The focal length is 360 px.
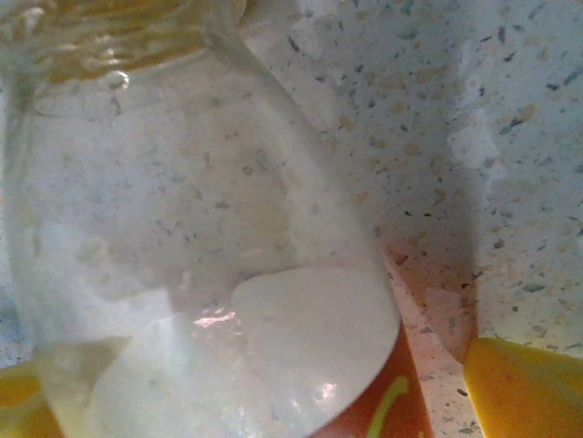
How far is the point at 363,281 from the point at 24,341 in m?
0.13

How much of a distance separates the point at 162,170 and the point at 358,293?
0.06 metres

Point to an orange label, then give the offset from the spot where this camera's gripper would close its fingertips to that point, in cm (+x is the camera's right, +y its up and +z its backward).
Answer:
[401, 397], offset (2.4, -0.7, 0.9)

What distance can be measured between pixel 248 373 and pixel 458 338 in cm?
5.3

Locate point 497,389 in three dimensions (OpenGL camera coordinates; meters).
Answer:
(0.047, -0.038, -0.080)

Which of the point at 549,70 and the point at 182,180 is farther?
the point at 182,180

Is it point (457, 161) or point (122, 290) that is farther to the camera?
point (122, 290)

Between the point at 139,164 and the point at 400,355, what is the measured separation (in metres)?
0.08

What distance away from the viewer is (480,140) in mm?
70

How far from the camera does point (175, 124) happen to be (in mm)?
80

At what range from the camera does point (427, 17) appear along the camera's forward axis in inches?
2.51

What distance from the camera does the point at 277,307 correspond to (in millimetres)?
84

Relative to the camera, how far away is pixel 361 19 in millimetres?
66

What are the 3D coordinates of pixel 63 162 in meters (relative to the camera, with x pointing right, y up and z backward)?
(-0.057, 0.015, -0.088)

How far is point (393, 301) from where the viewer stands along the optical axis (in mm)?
88

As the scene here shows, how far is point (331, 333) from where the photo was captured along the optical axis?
0.270 ft

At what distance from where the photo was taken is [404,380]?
0.09 m
